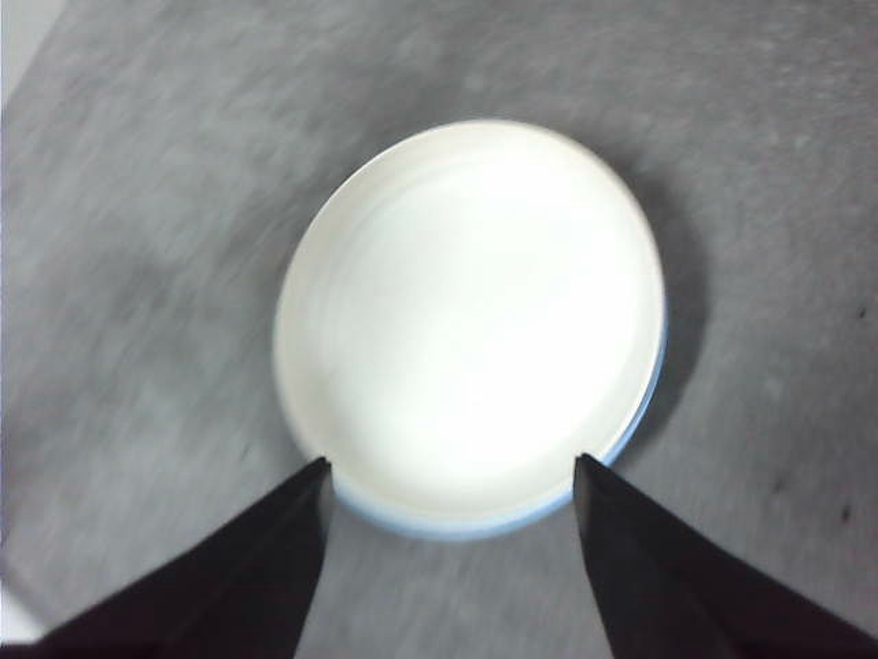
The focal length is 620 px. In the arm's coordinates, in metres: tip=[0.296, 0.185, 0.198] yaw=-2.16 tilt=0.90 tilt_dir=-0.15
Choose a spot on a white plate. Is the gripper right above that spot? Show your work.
White plate: at (471, 319)
Spot straight below the gripper: (638, 546)
Error right in the image ≈ -0.070 m
Error up in the image ≈ 0.113 m
Image right, in the arm's axes = (cos(yaw), sin(yaw)) = (cos(-2.16), sin(-2.16)) = (-0.556, -0.831)
Image up, in the arm's axes = (-sin(yaw), cos(yaw)) = (0.831, -0.556)
Move = error right * image right + error up * image up = -0.070 * (-0.556, -0.831) + 0.113 * (0.831, -0.556) = (0.133, -0.005) m
New position = tip + move = (0.296, 0.185) + (0.133, -0.005) = (0.429, 0.180) m
Distance to move = sqrt(0.133^2 + (-0.005)^2) = 0.133 m
Lined up (within 0.02 m)? 0.133 >= 0.02, so no
